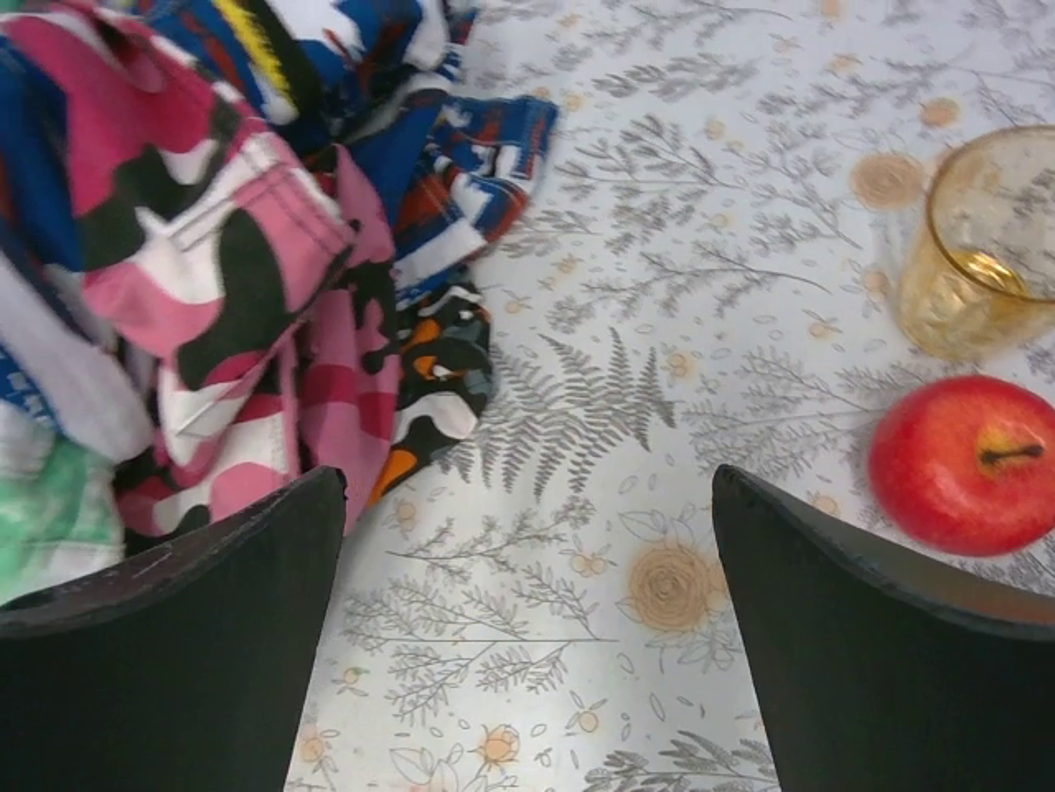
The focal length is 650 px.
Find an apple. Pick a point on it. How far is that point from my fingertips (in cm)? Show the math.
Where the fingertips would meet: pixel (526, 487), depth ≈ 14.9 cm
Apple: pixel (965, 464), depth ≈ 25.7 cm
Ahead = object depth − fingertip depth = 25.7 − 14.9 = 10.8 cm
Right of the fingertips ≈ 17.5 cm
Down from the fingertips ≈ 0.5 cm
Straight-line distance = √(ahead² + right² + down²) = √(10.8² + 17.5² + 0.5²) = 20.6 cm
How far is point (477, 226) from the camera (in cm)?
39.9
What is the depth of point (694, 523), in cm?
33.6
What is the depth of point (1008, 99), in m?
0.37
